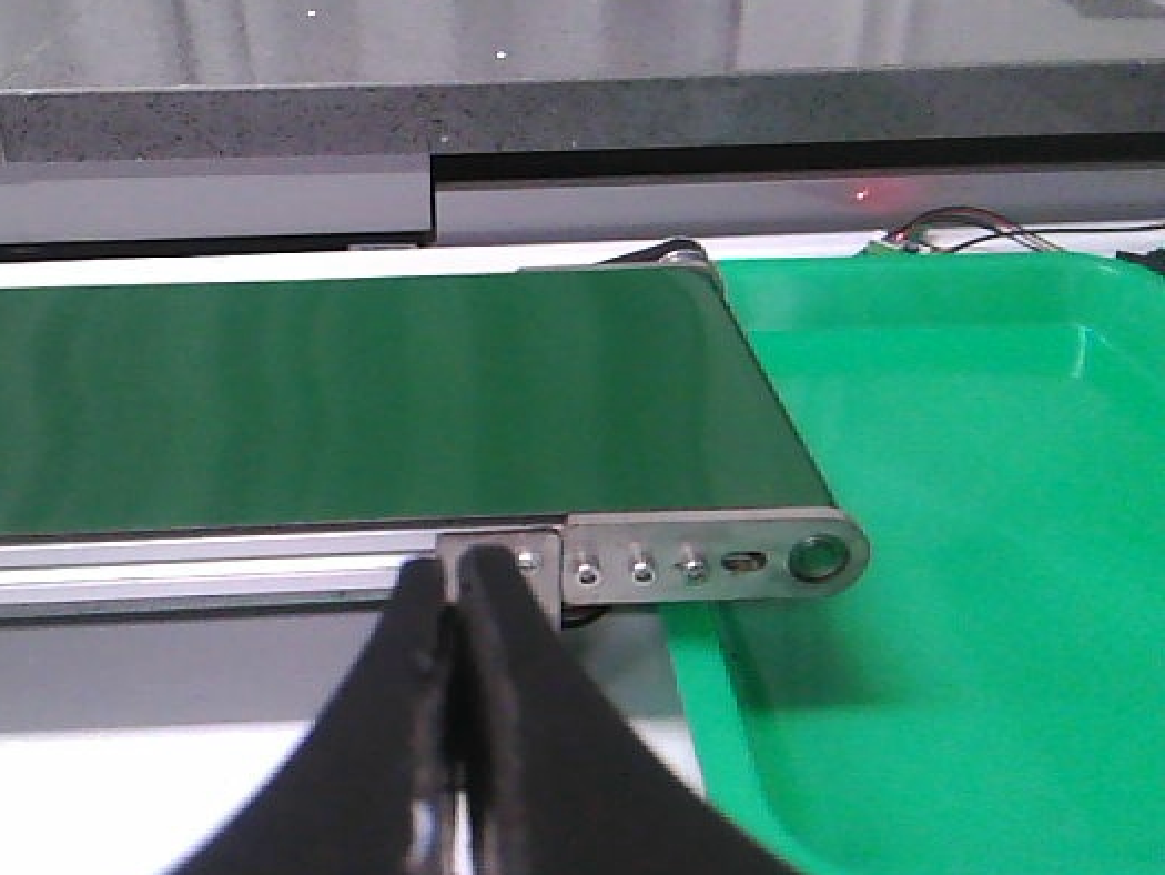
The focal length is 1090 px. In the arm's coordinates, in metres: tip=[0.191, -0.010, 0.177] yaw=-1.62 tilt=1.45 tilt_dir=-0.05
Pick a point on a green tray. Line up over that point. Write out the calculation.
Green tray: pixel (939, 729)
Spot straight below the gripper: below the image
Offset right in the image: about 0.132 m
Offset up in the image: about 0.136 m
Image right, in the arm's axes = (cos(yaw), sin(yaw)) = (cos(-1.62), sin(-1.62)) = (-0.049, -0.999)
Image up, in the arm's axes = (-sin(yaw), cos(yaw)) = (0.999, -0.049)
Move = offset right * image right + offset up * image up = 0.132 * (-0.049, -0.999) + 0.136 * (0.999, -0.049) = (0.129, -0.139) m
New position = tip + move = (0.191, -0.010) + (0.129, -0.139) = (0.320, -0.149) m
Length of the move = sqrt(0.129^2 + (-0.139)^2) = 0.190 m
Lined up before the move (within 0.02 m)? 0.190 >= 0.02, so no
